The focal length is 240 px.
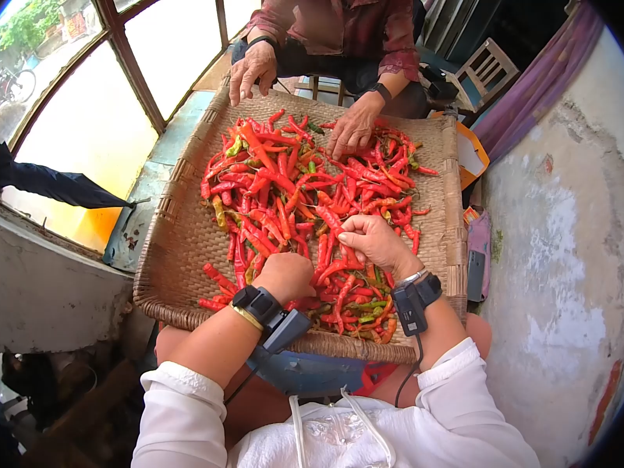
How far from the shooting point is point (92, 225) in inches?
22.46

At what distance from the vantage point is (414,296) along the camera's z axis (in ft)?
0.903

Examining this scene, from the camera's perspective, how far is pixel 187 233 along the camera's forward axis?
1.296 ft

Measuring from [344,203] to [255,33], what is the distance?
1.486ft

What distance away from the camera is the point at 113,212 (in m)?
0.676

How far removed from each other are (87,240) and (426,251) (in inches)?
40.35

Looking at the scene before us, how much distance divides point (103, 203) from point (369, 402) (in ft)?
3.043

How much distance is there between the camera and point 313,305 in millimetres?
427

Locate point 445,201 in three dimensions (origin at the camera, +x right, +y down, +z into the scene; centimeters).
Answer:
(29.8, -7.0, 47.3)

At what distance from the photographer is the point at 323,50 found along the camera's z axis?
1.937 ft

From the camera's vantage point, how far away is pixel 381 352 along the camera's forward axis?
326 millimetres

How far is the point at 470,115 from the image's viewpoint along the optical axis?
2.465 ft

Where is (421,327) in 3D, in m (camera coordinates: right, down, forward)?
(0.143, 0.122, 0.273)

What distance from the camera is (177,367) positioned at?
0.216 metres

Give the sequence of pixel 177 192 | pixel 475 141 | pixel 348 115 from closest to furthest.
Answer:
pixel 177 192 < pixel 348 115 < pixel 475 141

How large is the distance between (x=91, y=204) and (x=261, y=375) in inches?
30.30

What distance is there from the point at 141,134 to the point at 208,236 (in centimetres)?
75.9

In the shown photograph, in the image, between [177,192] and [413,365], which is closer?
[413,365]

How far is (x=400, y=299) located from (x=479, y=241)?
2.030ft

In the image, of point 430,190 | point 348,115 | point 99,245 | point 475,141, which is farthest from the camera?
point 475,141

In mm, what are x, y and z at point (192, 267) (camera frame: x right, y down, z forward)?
(-214, 61, 391)

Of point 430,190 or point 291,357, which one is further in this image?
point 291,357

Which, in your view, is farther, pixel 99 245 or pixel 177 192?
pixel 99 245
